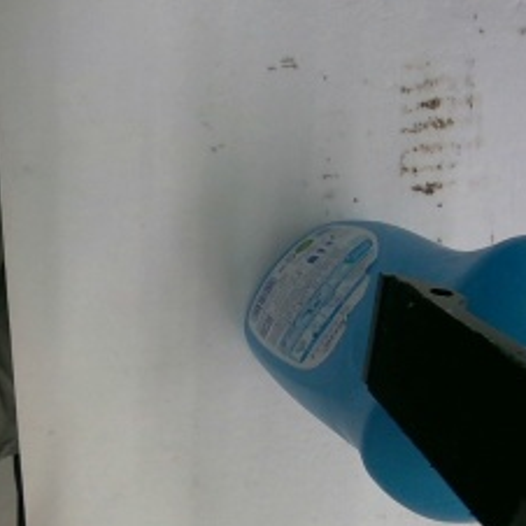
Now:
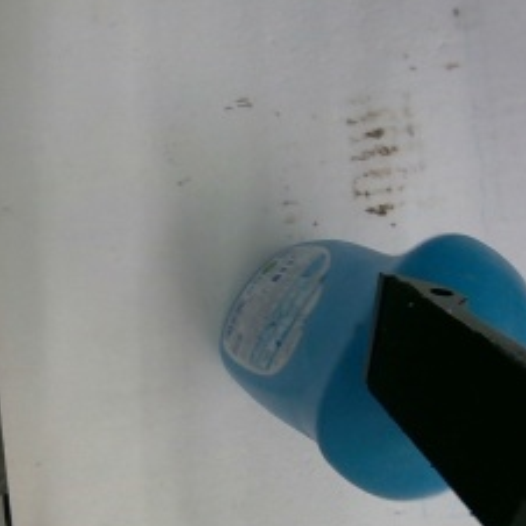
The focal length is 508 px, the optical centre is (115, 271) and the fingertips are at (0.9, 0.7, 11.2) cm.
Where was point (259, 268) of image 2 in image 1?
[292, 245]
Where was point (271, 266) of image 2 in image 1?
[306, 244]
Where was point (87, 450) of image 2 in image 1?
[100, 421]
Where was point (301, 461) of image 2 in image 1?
[318, 444]
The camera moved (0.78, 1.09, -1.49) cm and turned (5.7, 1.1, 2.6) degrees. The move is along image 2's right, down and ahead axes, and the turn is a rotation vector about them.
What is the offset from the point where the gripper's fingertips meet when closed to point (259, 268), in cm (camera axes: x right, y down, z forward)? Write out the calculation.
Same point in image 1: (292, 245)
Lens distortion: small
With the camera's turn undone = (292, 245) rotated by (-5.7, -1.1, -2.6) degrees = (281, 288)
Shift in x = 281 - 259 = 22 px
Pixels from centre = 281 - 115 = 166 px
Depth = (focal length * move right - pixels from centre * move ahead) / shift = (508 * 0.78 - 166 * (-1.49)) / 22 = (396.24 - (-247.34)) / 22 = 643.58 / 22 = 29.3 cm
Right of the camera = (x - centre x) * depth / focal length = (259 - 115) * 29.3 / 508 = 8.3 cm
Down from the camera = (y - centre y) * depth / focal length = (268 - 271) * 29.3 / 508 = -0.2 cm
Offset = (right, down, depth) - fingertips = (8.3, -0.2, 29.3) - (0.9, 0.7, 11.2) = (7.4, -0.9, 18.1) cm
Would the fingertips close on that exact spot? no
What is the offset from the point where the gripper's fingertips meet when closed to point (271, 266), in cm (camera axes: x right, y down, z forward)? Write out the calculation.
Same point in image 1: (306, 244)
Lens distortion: small
With the camera's turn undone = (306, 244) rotated by (-5.7, -1.1, -2.6) degrees = (294, 286)
Shift in x = 294 - 271 = 23 px
Pixels from centre = 294 - 115 = 179 px
Depth = (focal length * move right - pixels from centre * move ahead) / shift = (508 * 0.78 - 179 * (-1.49)) / 23 = (396.24 - (-266.71)) / 23 = 662.95 / 23 = 28.8 cm
Right of the camera = (x - centre x) * depth / focal length = (271 - 115) * 28.8 / 508 = 8.8 cm
Down from the camera = (y - centre y) * depth / focal length = (266 - 271) * 28.8 / 508 = -0.3 cm
Offset = (right, down, depth) - fingertips = (8.8, -0.3, 28.8) - (0.9, 0.7, 11.2) = (7.9, -1.0, 17.6) cm
Would the fingertips close on that exact spot? no
